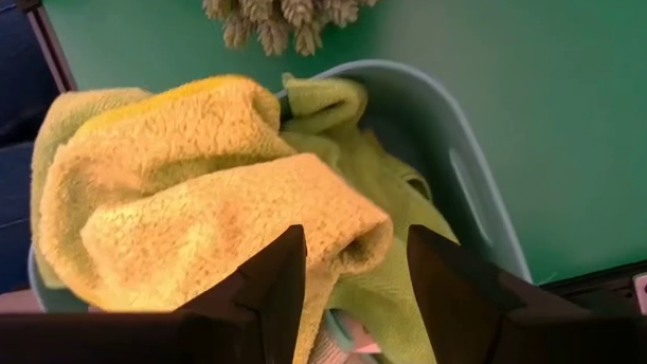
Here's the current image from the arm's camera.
I'd like the distance from the camera to point (434, 123).
Answer: I'd say 19.2cm.
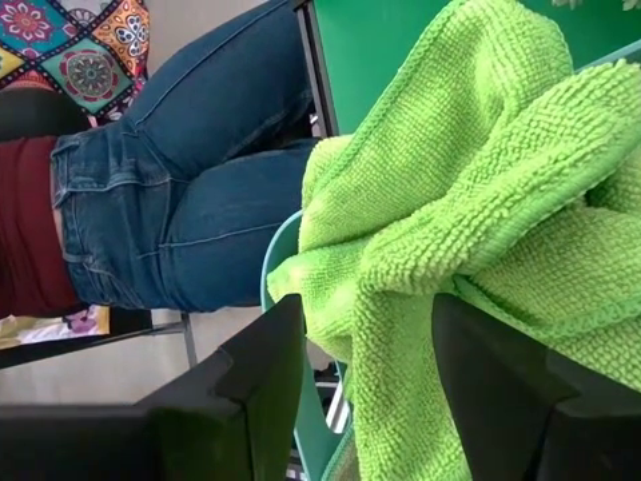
I'd like the distance from the camera to point (91, 62).
Answer: I'd say 207.4cm.
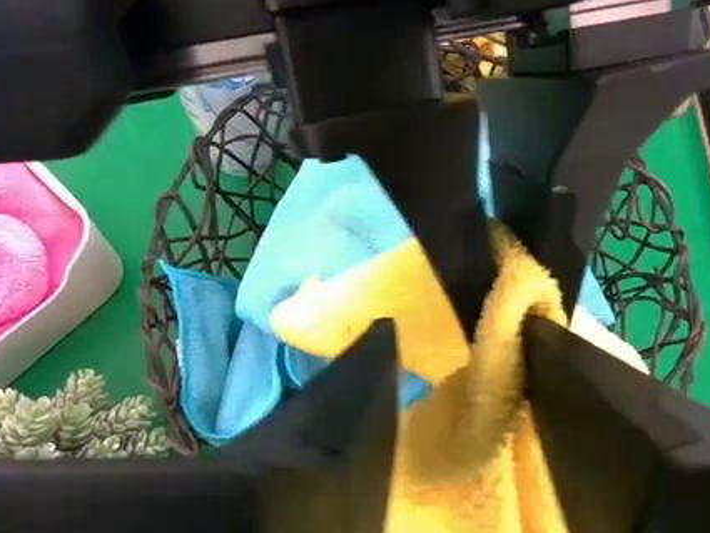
I'd like the distance from the camera to point (426, 149).
Answer: I'd say 8.8cm.
